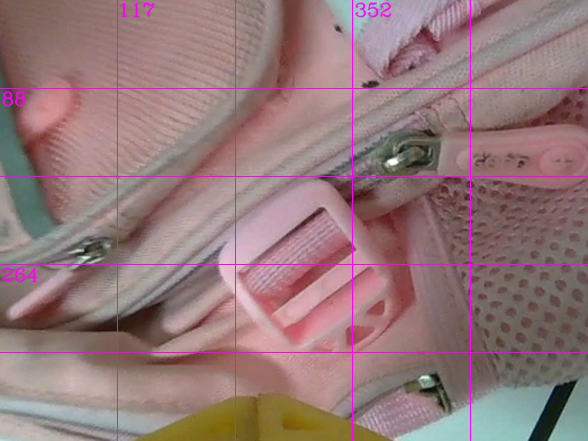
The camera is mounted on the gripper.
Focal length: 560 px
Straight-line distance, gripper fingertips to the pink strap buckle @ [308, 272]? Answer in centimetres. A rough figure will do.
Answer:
4 cm
